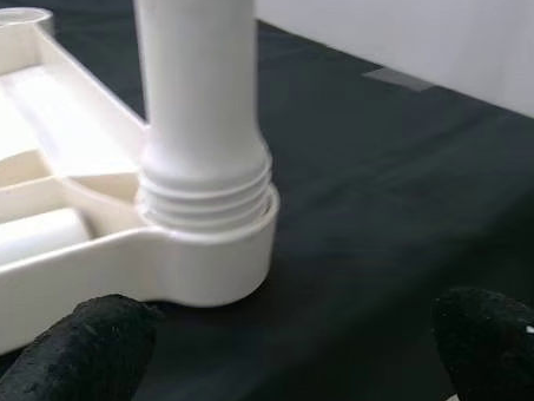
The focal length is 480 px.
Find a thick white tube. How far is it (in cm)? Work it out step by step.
Location: (205, 163)
Opposite edges: (147, 109), (254, 106)
Size in pixels = √((254 - 147)² + (109 - 106)²) = 107 px
Real size ≈ 4.0 cm
Distance from the camera = focal length · real size / size in pixels = 480 · 4.0 / 107 = 17.9 cm
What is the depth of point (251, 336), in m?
0.206
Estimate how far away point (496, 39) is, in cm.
37.7
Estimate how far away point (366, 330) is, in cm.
22.0
